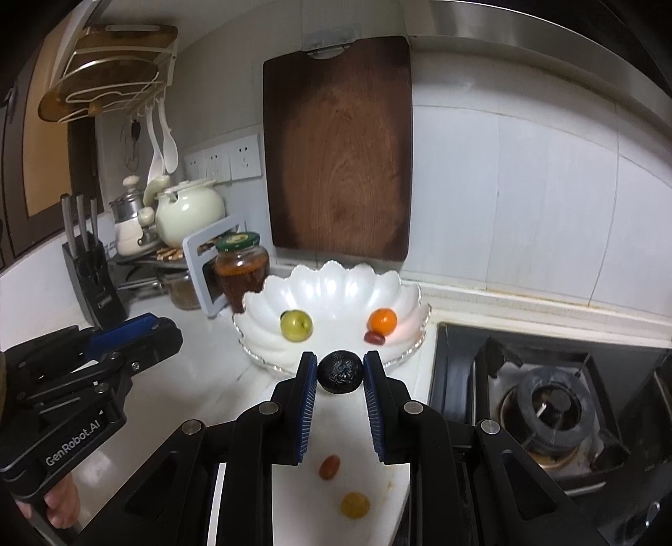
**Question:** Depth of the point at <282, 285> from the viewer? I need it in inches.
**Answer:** Looks like 17.9 in.

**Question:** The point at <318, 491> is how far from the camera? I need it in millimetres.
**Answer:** Roughly 197 mm.

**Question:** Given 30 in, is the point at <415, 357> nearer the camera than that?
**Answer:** Yes.

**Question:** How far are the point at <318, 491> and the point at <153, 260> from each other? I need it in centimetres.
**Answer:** My estimate is 50.8 cm.

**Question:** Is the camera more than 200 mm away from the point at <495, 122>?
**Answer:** Yes.

